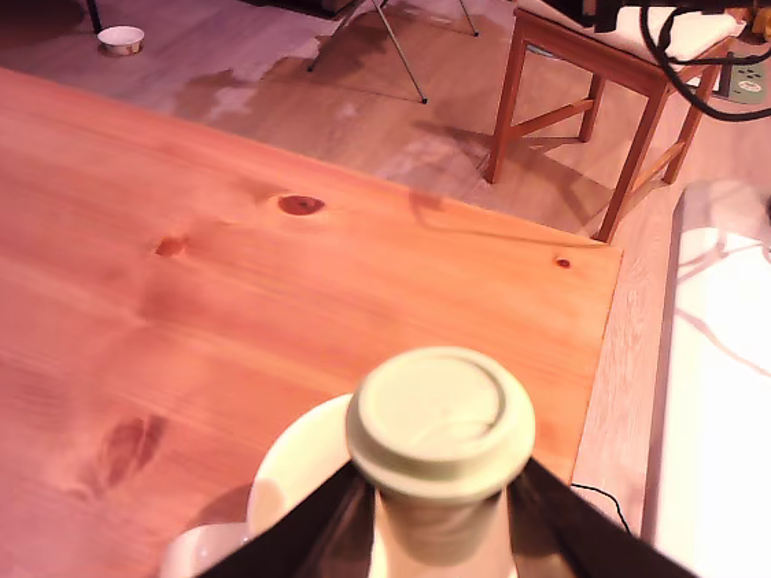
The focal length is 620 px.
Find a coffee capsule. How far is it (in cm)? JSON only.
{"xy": [441, 431], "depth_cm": 11.1}
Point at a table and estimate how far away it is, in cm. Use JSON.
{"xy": [177, 338], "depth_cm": 31.9}
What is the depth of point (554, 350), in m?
0.33
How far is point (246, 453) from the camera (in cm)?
27.7
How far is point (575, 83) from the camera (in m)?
2.12
